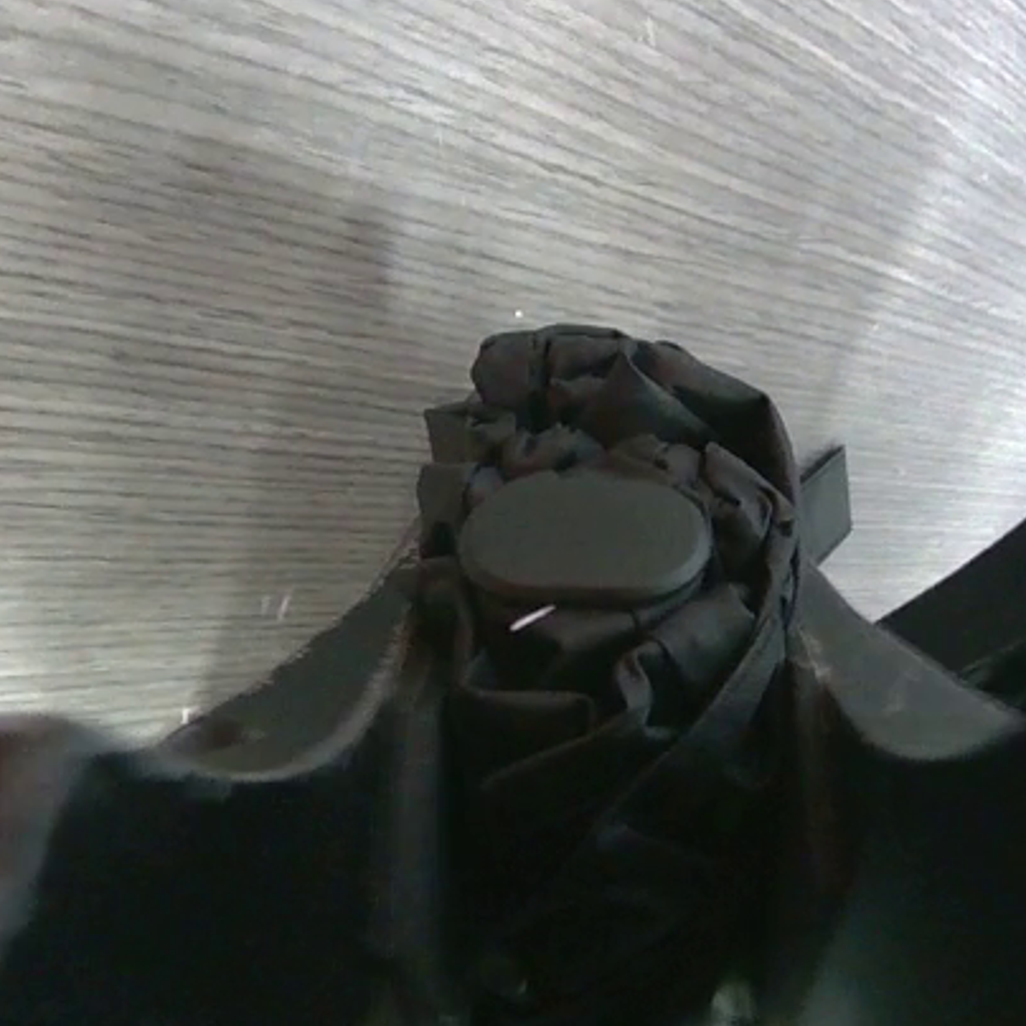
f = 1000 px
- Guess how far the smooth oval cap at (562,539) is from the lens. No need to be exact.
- Roughly 0.10 m.
